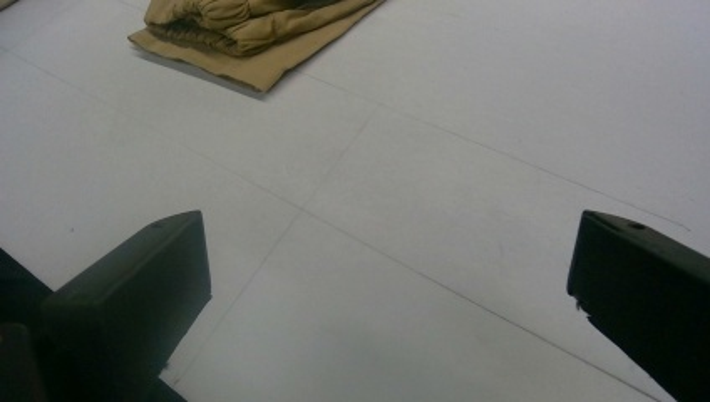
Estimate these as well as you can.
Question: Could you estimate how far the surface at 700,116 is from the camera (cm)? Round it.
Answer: Approximately 23 cm.

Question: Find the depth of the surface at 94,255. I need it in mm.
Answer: Approximately 208 mm.

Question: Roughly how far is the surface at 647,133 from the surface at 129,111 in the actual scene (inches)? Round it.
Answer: Approximately 14 in.

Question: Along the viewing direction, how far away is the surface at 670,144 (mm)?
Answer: Approximately 221 mm.

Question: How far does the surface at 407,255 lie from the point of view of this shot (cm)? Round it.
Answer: Approximately 20 cm.

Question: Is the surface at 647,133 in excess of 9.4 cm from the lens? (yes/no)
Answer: Yes.

